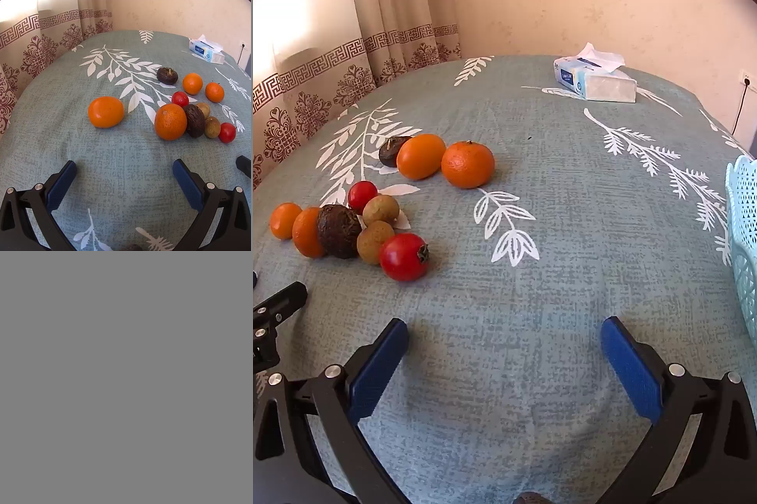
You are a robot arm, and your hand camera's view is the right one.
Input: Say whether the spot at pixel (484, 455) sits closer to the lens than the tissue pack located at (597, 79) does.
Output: Yes
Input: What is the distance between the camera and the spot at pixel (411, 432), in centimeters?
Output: Maybe 8.1 centimeters.
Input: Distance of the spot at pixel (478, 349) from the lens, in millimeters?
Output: Estimated at 105 millimeters.
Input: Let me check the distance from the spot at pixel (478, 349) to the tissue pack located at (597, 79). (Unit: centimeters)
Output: Around 34.8 centimeters.
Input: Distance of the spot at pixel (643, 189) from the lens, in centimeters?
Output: Its depth is about 16.5 centimeters.
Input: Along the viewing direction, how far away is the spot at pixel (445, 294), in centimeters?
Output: That's 12.4 centimeters.
